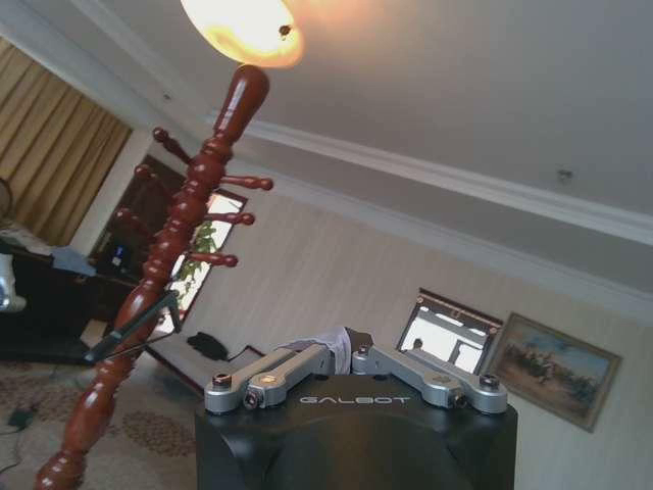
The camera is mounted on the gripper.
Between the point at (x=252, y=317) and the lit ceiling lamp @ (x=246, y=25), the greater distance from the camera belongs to the point at (x=252, y=317).
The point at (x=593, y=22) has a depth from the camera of 4.4 ft.
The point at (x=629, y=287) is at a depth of 10.1 ft.
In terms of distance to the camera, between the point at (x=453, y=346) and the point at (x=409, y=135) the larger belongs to the point at (x=453, y=346).
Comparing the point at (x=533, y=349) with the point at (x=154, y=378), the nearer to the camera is the point at (x=533, y=349).
